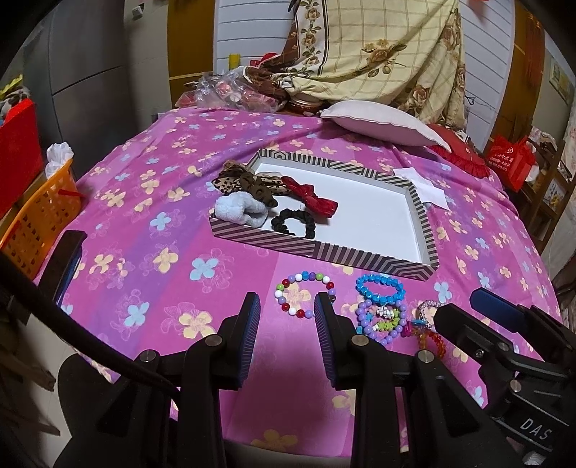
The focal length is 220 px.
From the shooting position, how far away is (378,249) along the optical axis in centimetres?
32.0

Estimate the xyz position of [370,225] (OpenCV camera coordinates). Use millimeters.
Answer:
(137, -28, 354)

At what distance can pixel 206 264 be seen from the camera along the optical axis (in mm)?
280

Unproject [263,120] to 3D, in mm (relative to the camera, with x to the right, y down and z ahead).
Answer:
(-85, -419, 677)

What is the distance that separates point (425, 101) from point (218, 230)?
1.135m

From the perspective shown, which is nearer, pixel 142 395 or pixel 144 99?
pixel 142 395

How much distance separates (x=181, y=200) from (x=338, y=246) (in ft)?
0.930

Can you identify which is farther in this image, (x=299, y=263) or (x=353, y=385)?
(x=299, y=263)

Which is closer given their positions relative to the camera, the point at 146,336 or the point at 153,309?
the point at 146,336

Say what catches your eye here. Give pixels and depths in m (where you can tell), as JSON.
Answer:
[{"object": "red bow", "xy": [311, 198], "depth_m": 0.329}, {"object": "black scrunchie", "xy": [295, 223], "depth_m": 0.342}, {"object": "leopard-print fabric bow", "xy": [245, 182], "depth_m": 0.325}, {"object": "pale blue fluffy scrunchie", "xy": [238, 212], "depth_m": 0.264}, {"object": "white floor", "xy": [382, 220], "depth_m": 0.365}, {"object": "cream checked blanket", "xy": [389, 47]}]

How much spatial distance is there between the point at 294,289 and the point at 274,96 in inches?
34.91

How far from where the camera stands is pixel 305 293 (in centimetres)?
26.6

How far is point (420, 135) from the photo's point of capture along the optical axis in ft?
1.721

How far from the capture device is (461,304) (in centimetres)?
25.8

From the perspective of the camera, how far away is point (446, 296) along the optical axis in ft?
0.878

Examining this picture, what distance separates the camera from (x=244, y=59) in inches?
35.86

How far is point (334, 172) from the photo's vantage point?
0.436 metres

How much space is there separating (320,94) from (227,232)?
31.90 inches
